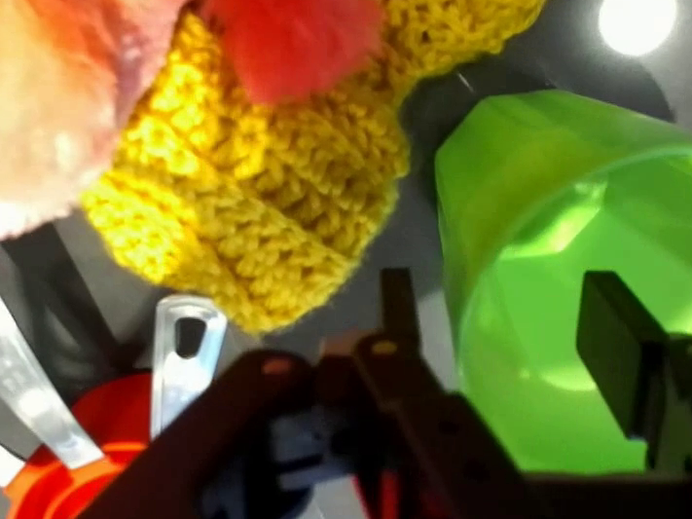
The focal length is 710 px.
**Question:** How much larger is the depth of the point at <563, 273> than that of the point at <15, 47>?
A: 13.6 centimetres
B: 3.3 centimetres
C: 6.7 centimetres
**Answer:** A

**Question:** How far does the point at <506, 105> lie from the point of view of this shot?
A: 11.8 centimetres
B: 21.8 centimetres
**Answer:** B

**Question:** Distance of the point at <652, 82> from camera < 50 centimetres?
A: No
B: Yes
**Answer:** B

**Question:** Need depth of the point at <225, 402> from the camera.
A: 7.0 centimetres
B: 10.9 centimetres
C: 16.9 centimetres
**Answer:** B

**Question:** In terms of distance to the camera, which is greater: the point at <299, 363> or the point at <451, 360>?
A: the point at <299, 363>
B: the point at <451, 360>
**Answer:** B

